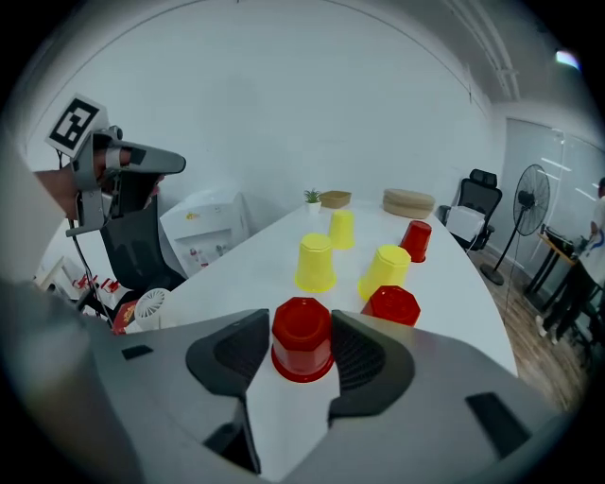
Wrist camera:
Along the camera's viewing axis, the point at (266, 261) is 0.303 m out.
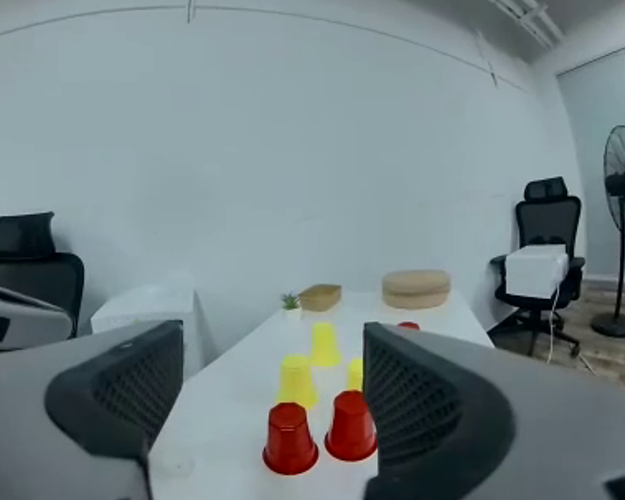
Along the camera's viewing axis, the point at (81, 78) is 0.627 m out.
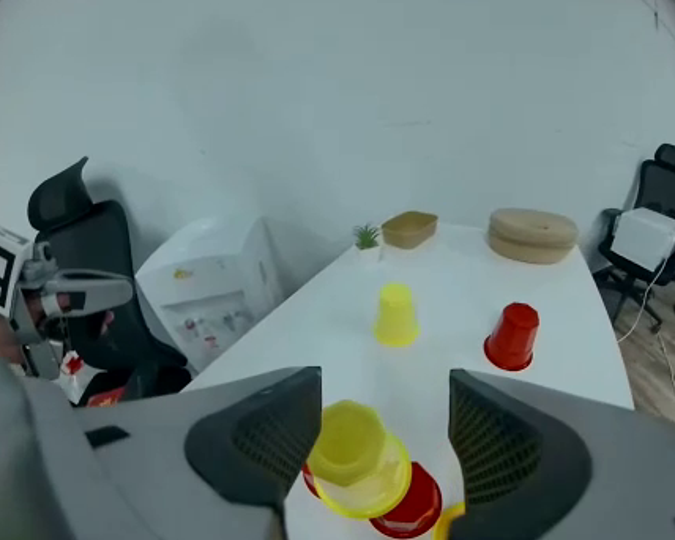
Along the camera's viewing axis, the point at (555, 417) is 0.041 m out.
